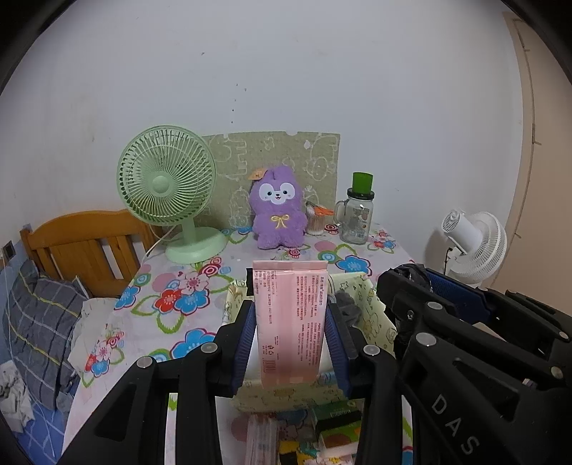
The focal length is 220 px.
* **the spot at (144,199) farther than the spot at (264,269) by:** 26 cm
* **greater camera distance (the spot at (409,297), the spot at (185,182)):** the spot at (185,182)
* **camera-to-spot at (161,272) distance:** 46 cm
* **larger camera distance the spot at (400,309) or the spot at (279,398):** the spot at (279,398)
